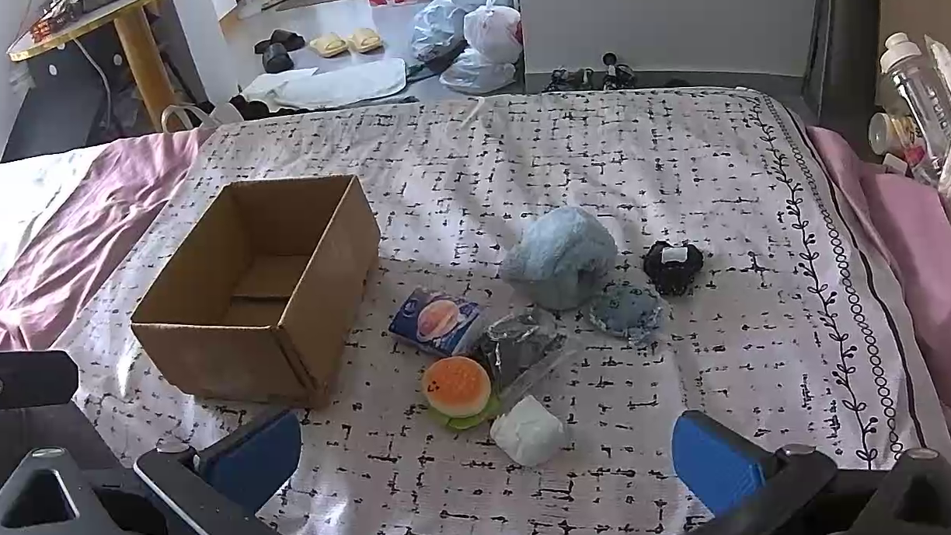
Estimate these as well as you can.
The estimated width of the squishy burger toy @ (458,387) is 51 mm.
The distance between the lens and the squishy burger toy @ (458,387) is 408 mm.
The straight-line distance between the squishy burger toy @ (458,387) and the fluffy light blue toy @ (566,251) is 137 mm.
